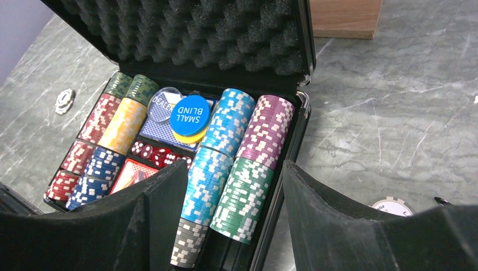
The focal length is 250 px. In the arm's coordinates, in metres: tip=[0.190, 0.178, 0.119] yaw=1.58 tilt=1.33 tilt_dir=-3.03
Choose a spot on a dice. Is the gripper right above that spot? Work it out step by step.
Dice: at (155, 152)
Going straight down, the gripper lands at: (270, 192)
Offset right in the picture ≈ -0.138 m
Offset up in the picture ≈ 0.057 m
Picture right, in the arm's axes = (cos(yaw), sin(yaw)) = (cos(1.58), sin(1.58)) = (-0.009, 1.000)
Picture up, in the arm's axes = (-sin(yaw), cos(yaw)) = (-1.000, -0.009)
Move = offset right * picture right + offset up * picture up = -0.138 * (-0.009, 1.000) + 0.057 * (-1.000, -0.009) = (-0.056, -0.139) m
Target = tip + move = (0.190, 0.178) + (-0.056, -0.139) = (0.134, 0.039) m
Length of the move = sqrt((-0.056)^2 + (-0.139)^2) = 0.150 m
Lined up (within 0.02 m)? 0.150 >= 0.02, so no
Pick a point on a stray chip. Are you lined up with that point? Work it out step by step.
Stray chip: at (394, 206)
Going straight down, the gripper lands at: (270, 192)
Offset right in the picture ≈ 0.100 m
Offset up in the picture ≈ -0.013 m
Picture right, in the arm's axes = (cos(yaw), sin(yaw)) = (cos(1.58), sin(1.58)) = (-0.009, 1.000)
Picture up, in the arm's axes = (-sin(yaw), cos(yaw)) = (-1.000, -0.009)
Move = offset right * picture right + offset up * picture up = 0.100 * (-0.009, 1.000) + (-0.013) * (-1.000, -0.009) = (0.012, 0.100) m
Target = tip + move = (0.190, 0.178) + (0.012, 0.100) = (0.202, 0.278) m
Length of the move = sqrt(0.012^2 + 0.100^2) = 0.101 m
Lined up (within 0.02 m)? 0.101 >= 0.02, so no
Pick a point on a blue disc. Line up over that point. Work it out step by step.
Blue disc: at (190, 116)
Going straight down, the gripper lands at: (270, 192)
Offset right in the picture ≈ -0.085 m
Offset up in the picture ≈ 0.088 m
Picture right, in the arm's axes = (cos(yaw), sin(yaw)) = (cos(1.58), sin(1.58)) = (-0.009, 1.000)
Picture up, in the arm's axes = (-sin(yaw), cos(yaw)) = (-1.000, -0.009)
Move = offset right * picture right + offset up * picture up = -0.085 * (-0.009, 1.000) + 0.088 * (-1.000, -0.009) = (-0.087, -0.086) m
Target = tip + move = (0.190, 0.178) + (-0.087, -0.086) = (0.103, 0.092) m
Length of the move = sqrt((-0.087)^2 + (-0.086)^2) = 0.122 m
Lined up before moving (within 0.02 m)? 0.122 >= 0.02, so no
